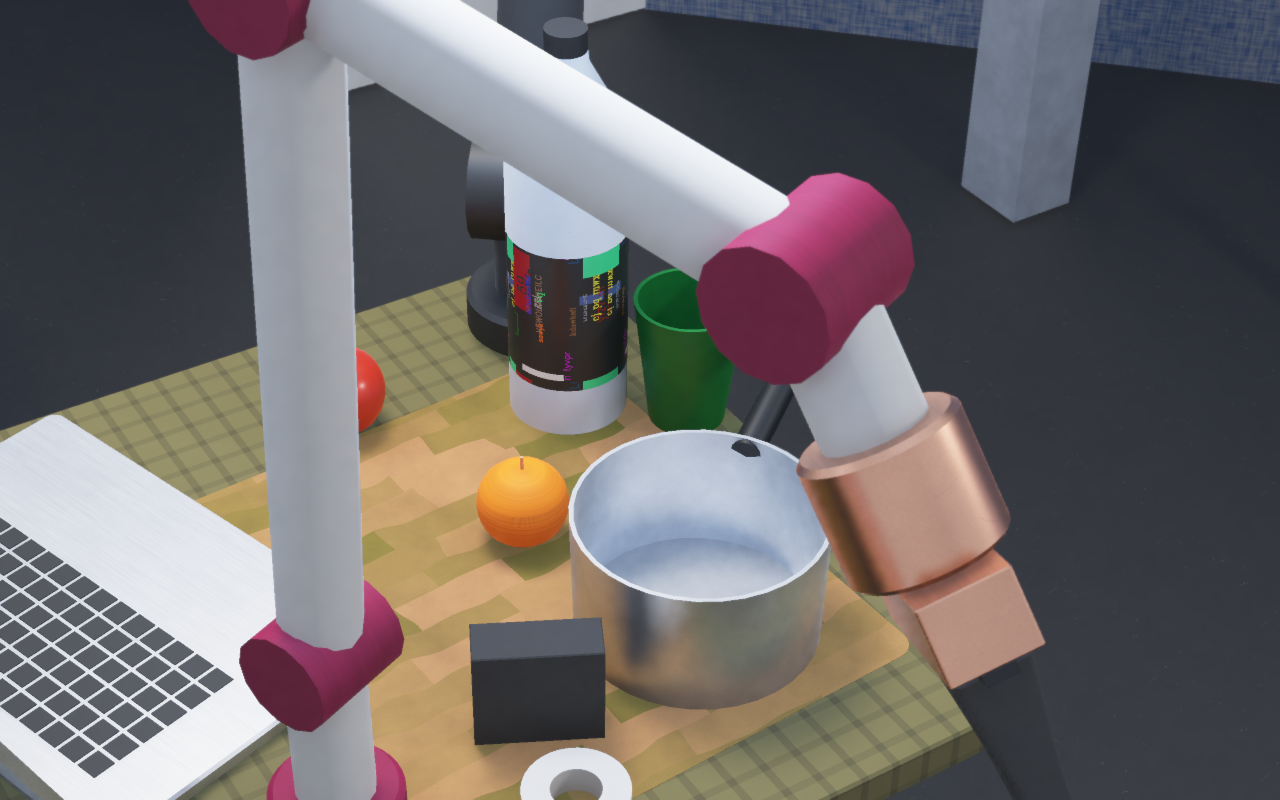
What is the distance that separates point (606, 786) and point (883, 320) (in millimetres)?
515

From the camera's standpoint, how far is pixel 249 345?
3111 mm

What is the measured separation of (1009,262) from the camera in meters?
3.31

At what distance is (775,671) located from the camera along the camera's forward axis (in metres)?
1.38

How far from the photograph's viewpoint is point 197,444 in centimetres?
158.5

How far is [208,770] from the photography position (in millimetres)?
1315

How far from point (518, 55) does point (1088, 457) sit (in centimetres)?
215.2

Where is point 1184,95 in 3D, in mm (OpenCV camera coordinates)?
(937, -524, 3731)

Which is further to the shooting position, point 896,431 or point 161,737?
point 161,737

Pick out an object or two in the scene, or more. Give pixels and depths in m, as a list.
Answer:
- pot (701,547): 1.496 m
- bottle (564,291): 1.523 m

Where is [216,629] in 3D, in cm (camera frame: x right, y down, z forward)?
(-27.6, 14.9, 141.2)

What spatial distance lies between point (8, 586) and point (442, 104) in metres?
0.68

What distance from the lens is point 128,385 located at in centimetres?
303.1

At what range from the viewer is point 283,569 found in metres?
1.15

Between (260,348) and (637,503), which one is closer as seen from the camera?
(260,348)

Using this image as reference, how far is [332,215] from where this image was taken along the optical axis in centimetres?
100.5

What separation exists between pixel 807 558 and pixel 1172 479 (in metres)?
1.57

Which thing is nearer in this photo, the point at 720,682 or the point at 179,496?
the point at 720,682
